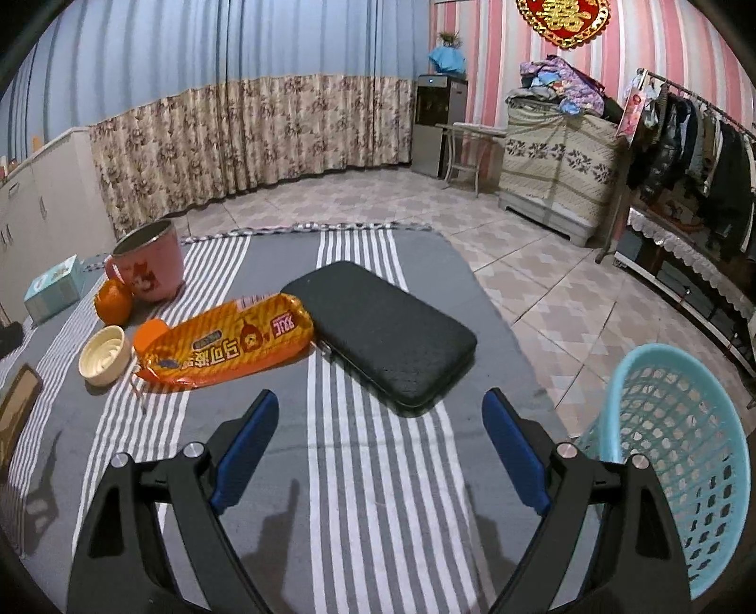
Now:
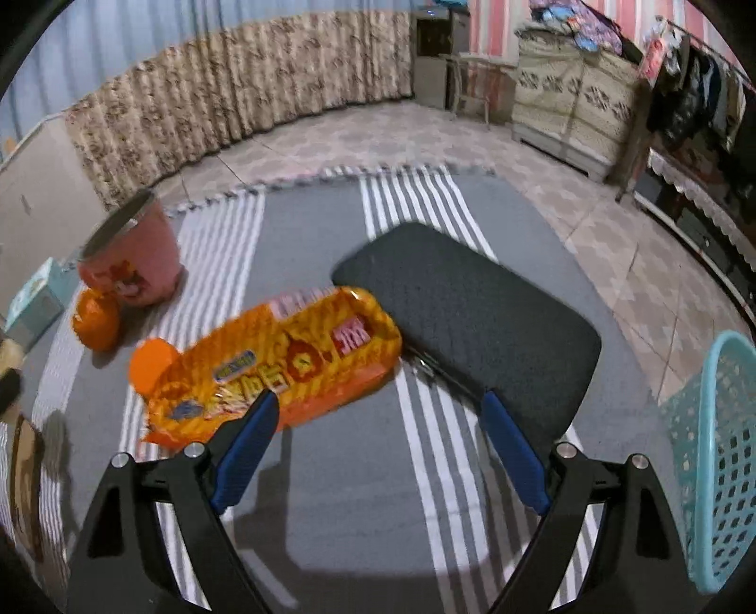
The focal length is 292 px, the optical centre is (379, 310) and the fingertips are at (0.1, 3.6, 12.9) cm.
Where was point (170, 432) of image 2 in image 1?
[154, 370]
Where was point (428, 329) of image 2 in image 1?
[337, 326]
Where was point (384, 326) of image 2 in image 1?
[303, 318]
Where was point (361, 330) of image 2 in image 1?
[289, 321]
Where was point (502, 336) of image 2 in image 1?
[392, 334]
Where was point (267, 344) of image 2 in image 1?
[230, 326]
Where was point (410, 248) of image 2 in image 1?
[337, 275]
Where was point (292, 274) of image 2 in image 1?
[258, 290]
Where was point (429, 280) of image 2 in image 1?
[345, 296]
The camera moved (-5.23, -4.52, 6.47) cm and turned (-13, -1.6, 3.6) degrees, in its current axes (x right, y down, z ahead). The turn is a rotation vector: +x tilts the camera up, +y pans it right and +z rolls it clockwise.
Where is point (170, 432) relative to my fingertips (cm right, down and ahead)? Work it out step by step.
Same point in image 1: (154, 370)
Lens distortion: large, but it mostly cancels out here
Without the rotation = (154, 370) rotated by (13, 1.6, -3.6) degrees = (174, 315)
Shift in y = 315 - 432 = -117 px
Pixels from centre = 315 - 310 = 5 px
Depth = (focal length * move down - pixels from centre * move ahead) / shift = (292 * (-4.52) - 5 * 6.47) / (-117) = (-1319.84 - 32.35) / (-117) = -1352.19 / (-117) = 11.6 cm
Right of the camera ~ -11.2 cm
Down from the camera ~ 6.6 cm
From the fingertips = (right, down, depth) - fingertips = (-11.2, 6.6, 11.6) - (0.1, 3.6, 12.9) = (-11.3, 3.0, -1.3) cm
Between the fingers? no
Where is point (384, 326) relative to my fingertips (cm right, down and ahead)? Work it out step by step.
Same point in image 1: (303, 318)
Lens distortion: small
Without the rotation = (303, 318) rotated by (13, 1.6, -3.6) degrees = (309, 256)
Shift in x = 309 - 384 = -75 px
Pixels from centre = 309 - 379 = -70 px
Depth = (focal length * move right - pixels from centre * move ahead) / shift = (292 * (-5.23) - (-70) * 6.47) / (-75) = (-1527.16 - (-452.9)) / (-75) = -1074.26 / (-75) = 14.3 cm
Right of the camera = (x - centre x) * depth / focal length = (384 - 379) * 14.3 / 292 = 0.2 cm
Down from the camera = (y - centre y) * depth / focal length = (326 - 310) * 14.3 / 292 = 0.8 cm
From the fingertips = (right, down, depth) - fingertips = (0.2, 0.8, 14.3) - (0.1, 3.6, 12.9) = (0.1, -2.8, 1.4) cm
Between the fingers? no
